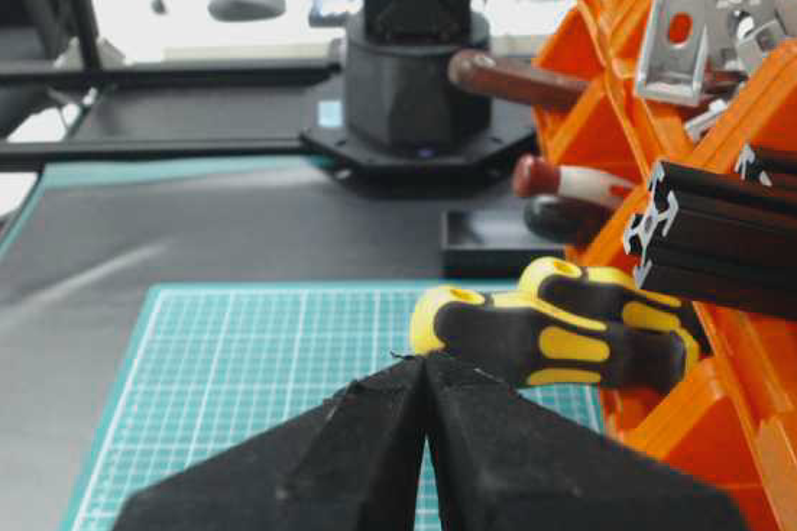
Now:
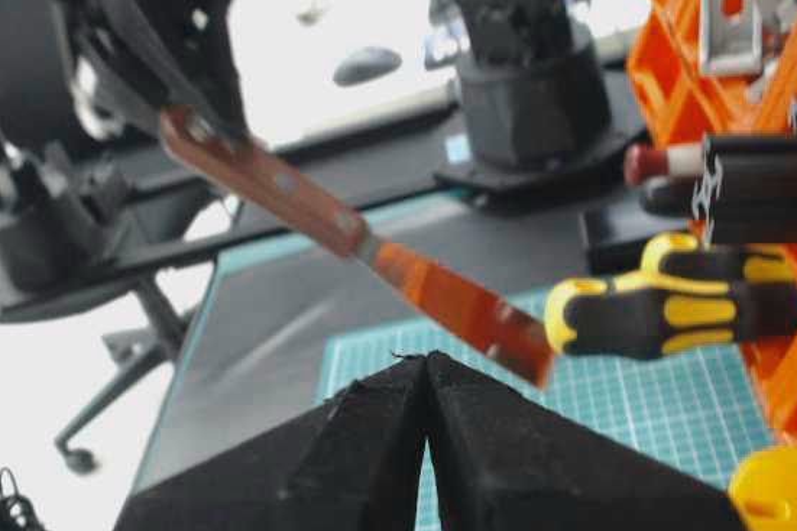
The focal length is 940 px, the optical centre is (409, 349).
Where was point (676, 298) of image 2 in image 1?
[553, 328]
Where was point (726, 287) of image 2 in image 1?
[604, 327]
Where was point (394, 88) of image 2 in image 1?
[272, 34]
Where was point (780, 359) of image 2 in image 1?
[644, 414]
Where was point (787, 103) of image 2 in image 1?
[738, 148]
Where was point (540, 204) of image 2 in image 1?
[404, 192]
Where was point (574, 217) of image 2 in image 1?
[437, 214]
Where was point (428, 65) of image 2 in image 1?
[313, 20]
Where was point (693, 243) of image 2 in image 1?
[577, 273]
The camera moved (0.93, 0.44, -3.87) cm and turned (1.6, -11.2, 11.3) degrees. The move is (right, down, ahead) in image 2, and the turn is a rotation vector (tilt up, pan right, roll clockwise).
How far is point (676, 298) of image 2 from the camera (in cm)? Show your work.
Match in image 1: (553, 328)
Lens distortion: small
With the camera's turn undone = (553, 328) rotated by (-1.6, 11.2, -11.3) degrees = (743, 306)
Disparity in x = 743 − 676 = 67 px
Pixels from centre = 743 − 409 = 334 px
Depth = (focal length × move right − pixels from centre × move ahead) / disparity = (940 × 0.93 − 334 × (-3.87)) / 67 = (874.2 − (-1292.58)) / 67 = 2166.78 / 67 = 32.3 cm
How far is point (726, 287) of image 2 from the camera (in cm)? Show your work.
Match in image 1: (604, 327)
Lens distortion: small
With the camera's turn undone = (604, 327) rotated by (-1.6, 11.2, -11.3) degrees = (799, 294)
Disparity in x = 799 − 726 = 73 px
Pixels from centre = 799 − 409 = 390 px
Depth = (focal length × move right − pixels from centre × move ahead) / disparity = (940 × 0.93 − 390 × (-3.87)) / 73 = (874.2 − (-1509.3)) / 73 = 2383.5 / 73 = 32.7 cm
